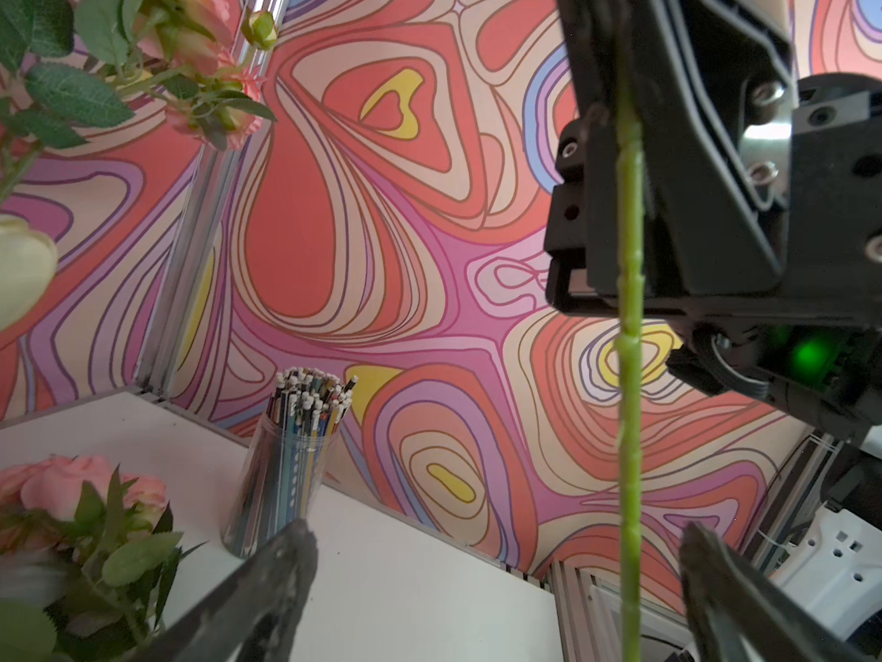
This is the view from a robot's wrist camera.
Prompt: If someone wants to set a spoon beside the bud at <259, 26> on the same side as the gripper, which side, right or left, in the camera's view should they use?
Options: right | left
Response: right

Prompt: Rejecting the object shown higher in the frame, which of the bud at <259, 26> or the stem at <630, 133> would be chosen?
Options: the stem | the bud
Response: the stem

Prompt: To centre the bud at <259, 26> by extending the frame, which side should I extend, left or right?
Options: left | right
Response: left

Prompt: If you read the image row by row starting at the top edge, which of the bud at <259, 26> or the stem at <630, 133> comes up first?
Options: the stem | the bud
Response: the bud

